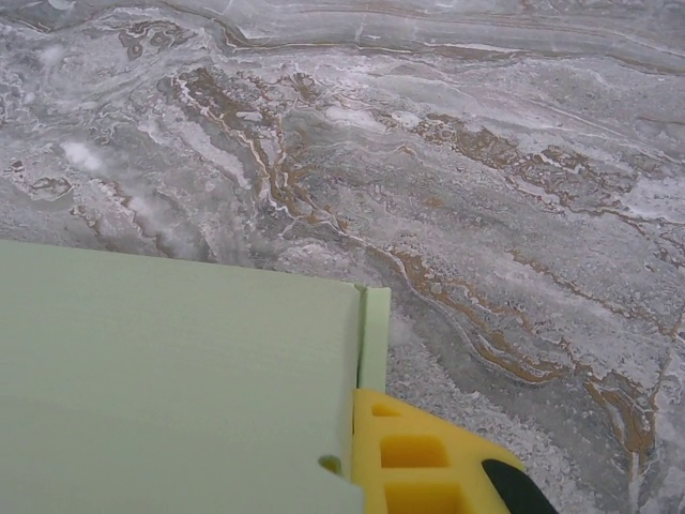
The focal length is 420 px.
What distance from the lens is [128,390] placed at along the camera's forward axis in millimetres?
74

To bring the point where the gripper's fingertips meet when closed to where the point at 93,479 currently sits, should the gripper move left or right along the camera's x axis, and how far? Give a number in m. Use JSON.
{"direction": "left", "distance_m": 0.034}

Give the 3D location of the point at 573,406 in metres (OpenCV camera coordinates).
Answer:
(0.089, 0.058, 0.161)

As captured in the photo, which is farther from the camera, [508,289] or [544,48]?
[544,48]

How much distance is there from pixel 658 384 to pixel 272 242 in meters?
0.175

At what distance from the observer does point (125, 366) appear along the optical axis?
3.15 inches

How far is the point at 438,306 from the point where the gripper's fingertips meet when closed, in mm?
100

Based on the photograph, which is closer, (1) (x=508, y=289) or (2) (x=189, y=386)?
(2) (x=189, y=386)

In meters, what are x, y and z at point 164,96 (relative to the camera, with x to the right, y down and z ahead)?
(-0.113, -0.101, 0.262)

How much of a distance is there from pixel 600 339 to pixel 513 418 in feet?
0.177

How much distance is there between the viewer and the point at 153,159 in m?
0.233

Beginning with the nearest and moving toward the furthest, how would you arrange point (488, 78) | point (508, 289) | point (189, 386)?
point (189, 386) < point (508, 289) < point (488, 78)

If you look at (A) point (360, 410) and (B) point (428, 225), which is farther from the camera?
(B) point (428, 225)

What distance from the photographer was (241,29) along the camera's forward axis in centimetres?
30.2

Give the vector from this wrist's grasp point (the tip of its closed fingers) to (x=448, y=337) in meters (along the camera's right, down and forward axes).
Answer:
(0.043, -0.001, 0.083)

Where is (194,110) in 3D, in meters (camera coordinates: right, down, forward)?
(-0.091, -0.090, 0.254)

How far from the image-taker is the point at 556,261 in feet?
0.644

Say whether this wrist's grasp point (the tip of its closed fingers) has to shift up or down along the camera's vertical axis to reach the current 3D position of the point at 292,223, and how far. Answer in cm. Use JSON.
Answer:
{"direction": "up", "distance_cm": 5.2}

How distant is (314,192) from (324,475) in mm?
173

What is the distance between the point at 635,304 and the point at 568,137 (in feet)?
0.351

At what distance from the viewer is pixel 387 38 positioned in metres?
0.296

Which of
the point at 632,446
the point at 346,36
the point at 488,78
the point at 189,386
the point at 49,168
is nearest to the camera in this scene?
the point at 189,386

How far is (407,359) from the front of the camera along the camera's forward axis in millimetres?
171

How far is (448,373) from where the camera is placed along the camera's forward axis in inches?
6.63

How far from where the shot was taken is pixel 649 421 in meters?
0.158

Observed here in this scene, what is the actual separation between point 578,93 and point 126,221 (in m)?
0.277
